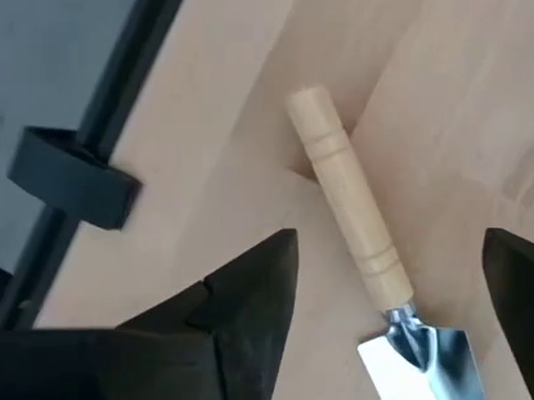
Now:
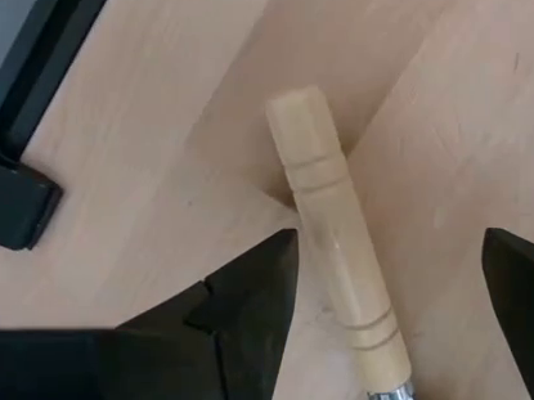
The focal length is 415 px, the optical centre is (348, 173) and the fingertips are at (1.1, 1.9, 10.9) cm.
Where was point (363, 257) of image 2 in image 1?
[367, 206]
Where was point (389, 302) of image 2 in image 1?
[389, 238]
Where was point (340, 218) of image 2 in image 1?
[347, 176]
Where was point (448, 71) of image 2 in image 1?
[419, 63]
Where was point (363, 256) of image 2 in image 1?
[366, 205]
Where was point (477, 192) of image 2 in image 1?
[450, 153]
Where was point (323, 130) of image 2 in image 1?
[328, 114]
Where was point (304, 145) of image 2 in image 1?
[315, 125]
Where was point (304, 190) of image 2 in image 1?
[319, 158]
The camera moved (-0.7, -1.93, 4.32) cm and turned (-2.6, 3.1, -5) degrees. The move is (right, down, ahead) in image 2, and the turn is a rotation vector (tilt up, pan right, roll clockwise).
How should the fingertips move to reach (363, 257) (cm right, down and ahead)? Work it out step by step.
Same point in image 1: (367, 206)
Lens distortion: small
Corrected for the turn = (367, 206) rotated by (2.6, -3.1, 5) degrees = (342, 188)
Parallax in y = 188 - 257 = -69 px
Pixels from centre = 188 - 173 = 15 px
Depth = (focal length · move down - pixels from centre · move ahead) / parallax = (415 · (-1.93) - 15 · 4.32) / (-69) = (-800.95 - 64.8) / (-69) = -865.75 / (-69) = 12.5 cm
Right of the camera = (x - centre x) · depth / focal length = (363 - 348) · 12.5 / 415 = 0.5 cm
Down from the camera = (y - centre y) · depth / focal length = (257 - 173) · 12.5 / 415 = 2.5 cm
From the fingertips = (right, down, depth) - fingertips = (0.5, 2.5, 12.5) - (1.1, 1.9, 10.9) = (-0.6, 0.6, 1.6) cm
Between the fingers? maybe
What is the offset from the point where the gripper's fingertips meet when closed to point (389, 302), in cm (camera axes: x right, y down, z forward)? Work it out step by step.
Same point in image 1: (389, 238)
Lens distortion: small
Corrected for the turn = (389, 238) rotated by (2.6, -3.1, 5) degrees = (361, 221)
Parallax in y = 221 - 302 = -81 px
Pixels from centre = 221 - 173 = 48 px
Depth = (focal length · move down - pixels from centre · move ahead) / parallax = (415 · (-1.93) - 48 · 4.32) / (-81) = (-800.95 - 207.36) / (-81) = -1008.31 / (-81) = 12.4 cm
Right of the camera = (x - centre x) · depth / focal length = (389 - 348) · 12.4 / 415 = 1.2 cm
Down from the camera = (y - centre y) · depth / focal length = (302 - 173) · 12.4 / 415 = 3.9 cm
From the fingertips = (right, down, depth) - fingertips = (1.2, 3.9, 12.4) - (1.1, 1.9, 10.9) = (0.1, 2.0, 1.5) cm
Between the fingers? no
